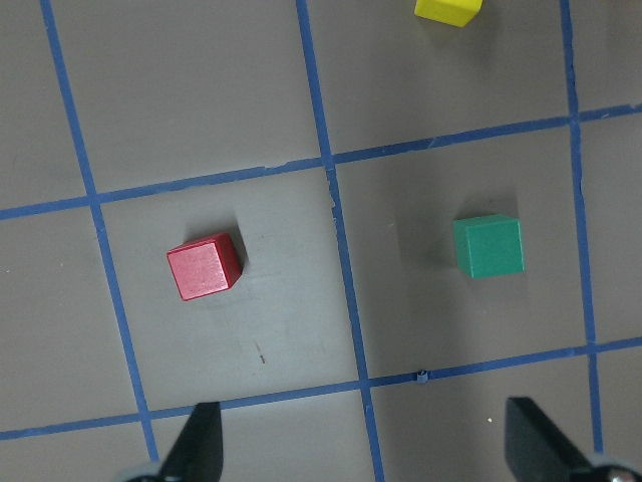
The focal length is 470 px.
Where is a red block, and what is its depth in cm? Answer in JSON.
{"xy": [206, 266], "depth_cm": 42.7}
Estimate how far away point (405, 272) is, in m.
0.477
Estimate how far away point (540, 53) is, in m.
0.441
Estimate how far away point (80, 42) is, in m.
0.444
